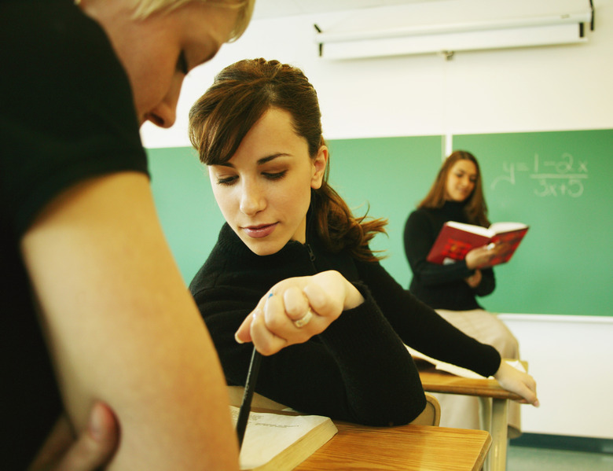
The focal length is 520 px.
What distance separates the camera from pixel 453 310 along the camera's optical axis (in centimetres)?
286

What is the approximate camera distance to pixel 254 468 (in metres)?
0.60

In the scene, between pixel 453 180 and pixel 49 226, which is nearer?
pixel 49 226

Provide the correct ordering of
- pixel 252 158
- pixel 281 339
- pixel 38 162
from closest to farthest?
pixel 38 162
pixel 281 339
pixel 252 158

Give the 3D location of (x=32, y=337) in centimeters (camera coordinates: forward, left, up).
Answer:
(35, 19, -7)

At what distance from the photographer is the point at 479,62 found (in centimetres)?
355

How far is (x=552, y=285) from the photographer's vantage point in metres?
3.38

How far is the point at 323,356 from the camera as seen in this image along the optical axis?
94cm

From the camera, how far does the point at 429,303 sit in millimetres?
2877

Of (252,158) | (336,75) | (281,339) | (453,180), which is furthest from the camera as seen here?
(336,75)

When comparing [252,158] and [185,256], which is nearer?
[252,158]

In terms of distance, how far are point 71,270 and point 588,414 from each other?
3776 mm

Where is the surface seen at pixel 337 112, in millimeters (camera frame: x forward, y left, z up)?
(3809, -228, 906)

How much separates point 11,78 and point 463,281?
9.23 ft

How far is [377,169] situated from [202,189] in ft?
4.37

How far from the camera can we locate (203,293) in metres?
1.00

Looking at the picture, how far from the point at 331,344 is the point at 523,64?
3321 mm

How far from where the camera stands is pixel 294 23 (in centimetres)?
389

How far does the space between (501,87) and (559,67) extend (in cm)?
37

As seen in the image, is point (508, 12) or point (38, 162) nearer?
point (38, 162)

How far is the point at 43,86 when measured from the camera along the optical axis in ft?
1.01

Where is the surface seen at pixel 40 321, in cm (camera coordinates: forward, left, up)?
(34, 17, -6)

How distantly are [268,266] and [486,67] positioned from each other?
9.99 ft
